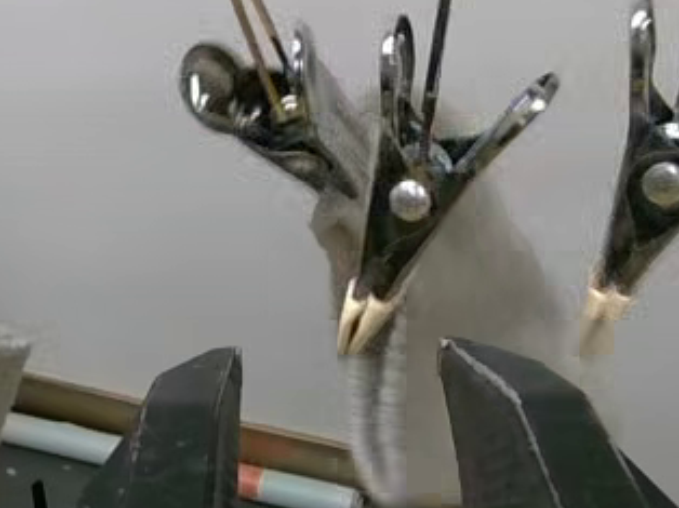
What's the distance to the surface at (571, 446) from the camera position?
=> 0.076 metres.
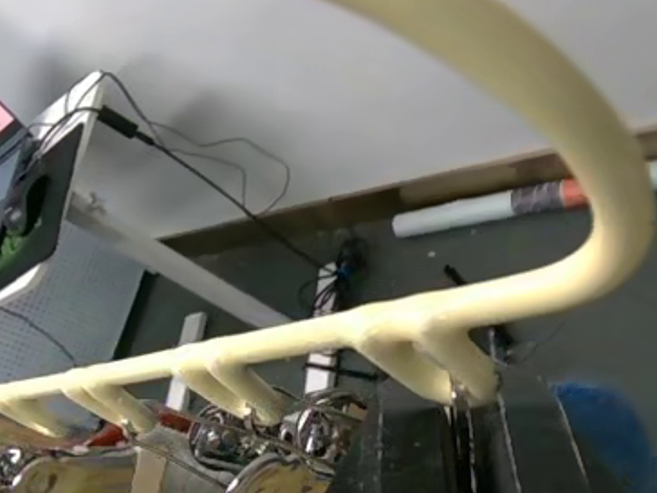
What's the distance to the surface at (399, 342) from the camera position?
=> 0.080 metres.
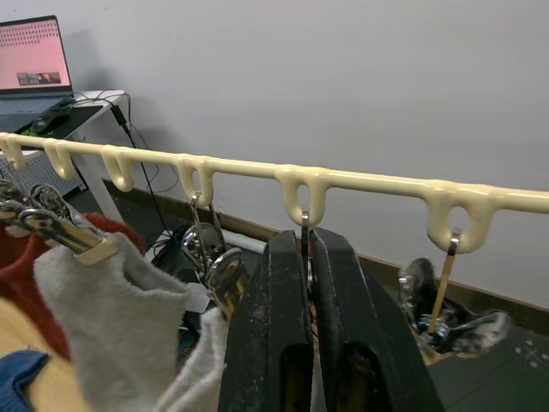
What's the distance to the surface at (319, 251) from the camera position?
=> 0.084 metres.
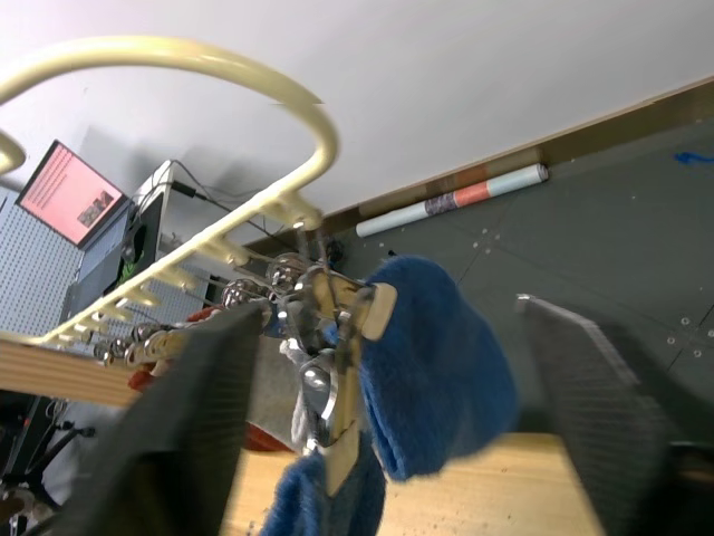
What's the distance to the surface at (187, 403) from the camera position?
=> 0.070 metres.
